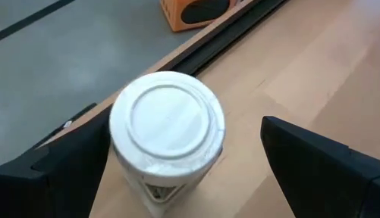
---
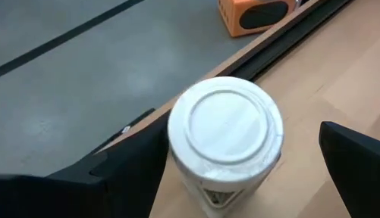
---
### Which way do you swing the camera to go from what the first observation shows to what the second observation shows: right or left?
Left.

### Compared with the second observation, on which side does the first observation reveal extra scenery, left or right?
Right.

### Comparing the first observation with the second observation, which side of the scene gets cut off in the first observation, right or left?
Left.

